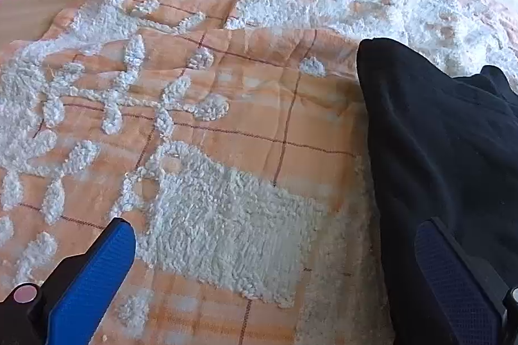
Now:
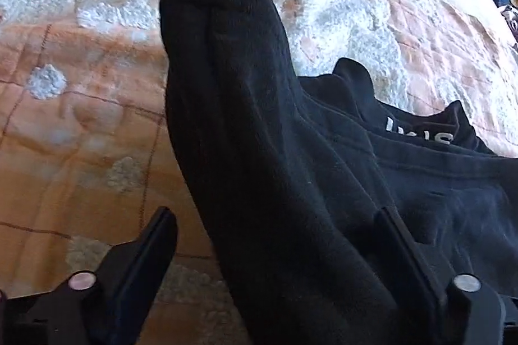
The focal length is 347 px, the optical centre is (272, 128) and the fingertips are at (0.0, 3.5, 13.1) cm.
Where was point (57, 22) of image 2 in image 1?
[319, 29]
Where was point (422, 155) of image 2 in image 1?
out of view
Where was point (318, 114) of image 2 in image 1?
[471, 93]
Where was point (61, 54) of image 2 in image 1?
[323, 50]
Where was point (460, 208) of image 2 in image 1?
out of view
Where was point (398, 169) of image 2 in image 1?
out of view
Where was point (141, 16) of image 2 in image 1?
[364, 32]
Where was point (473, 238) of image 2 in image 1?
out of view
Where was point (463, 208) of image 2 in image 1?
out of view
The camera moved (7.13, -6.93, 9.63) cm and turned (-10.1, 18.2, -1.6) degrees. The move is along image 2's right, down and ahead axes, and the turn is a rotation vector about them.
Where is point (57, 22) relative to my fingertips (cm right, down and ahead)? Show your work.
In image 1: (319, 29)
Lens distortion: too large to triangulate
Depth by eye: about 15.2 cm
Right of the camera: about -11.4 cm
Down from the camera: about -5.6 cm
From the fingertips = (right, down, depth) - fingertips = (-11.4, -5.6, 15.2) - (0.0, 3.5, 13.1) = (-11.4, -9.1, 2.1) cm
Between the fingers? no
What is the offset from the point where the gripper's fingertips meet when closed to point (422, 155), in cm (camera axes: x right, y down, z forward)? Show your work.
In image 1: out of view, so can't triangulate
Depth by eye: about 23.9 cm
Right of the camera: about 11.1 cm
Down from the camera: about 2.0 cm
From the fingertips = (right, down, depth) - fingertips = (11.1, 2.0, 23.9) - (0.0, 3.5, 13.1) = (11.1, -1.5, 10.8) cm
Between the fingers? no
